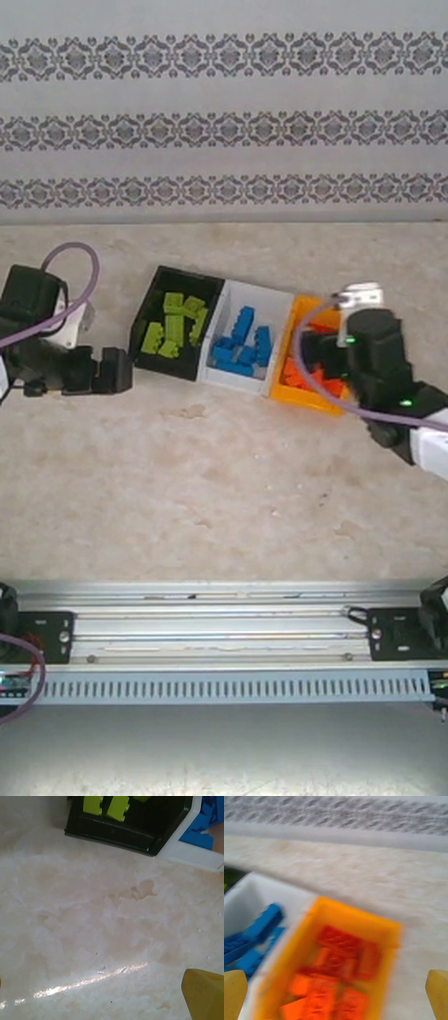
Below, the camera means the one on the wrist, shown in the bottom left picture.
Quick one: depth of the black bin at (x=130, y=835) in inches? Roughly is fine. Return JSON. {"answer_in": 8}
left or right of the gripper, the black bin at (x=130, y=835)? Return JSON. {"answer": "right"}
